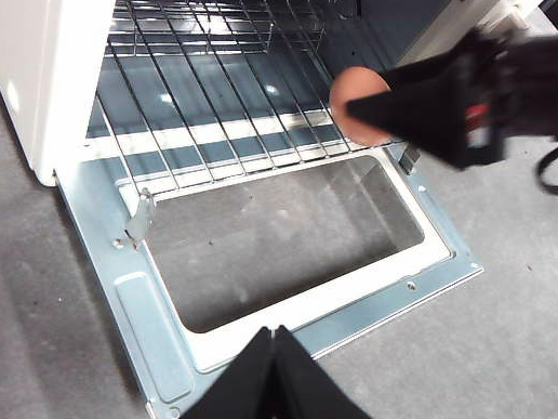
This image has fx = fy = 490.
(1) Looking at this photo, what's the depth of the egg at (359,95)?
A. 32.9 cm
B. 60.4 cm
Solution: A
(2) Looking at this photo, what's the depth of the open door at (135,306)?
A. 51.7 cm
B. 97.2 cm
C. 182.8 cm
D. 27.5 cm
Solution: D
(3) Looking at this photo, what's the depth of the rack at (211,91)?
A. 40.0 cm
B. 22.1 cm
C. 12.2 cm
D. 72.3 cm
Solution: A
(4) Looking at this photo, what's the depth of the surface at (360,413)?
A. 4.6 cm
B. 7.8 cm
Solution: B
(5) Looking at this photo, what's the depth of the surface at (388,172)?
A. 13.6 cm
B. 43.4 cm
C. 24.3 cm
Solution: B
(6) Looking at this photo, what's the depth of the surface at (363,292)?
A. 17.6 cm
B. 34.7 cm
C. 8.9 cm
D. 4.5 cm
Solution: B
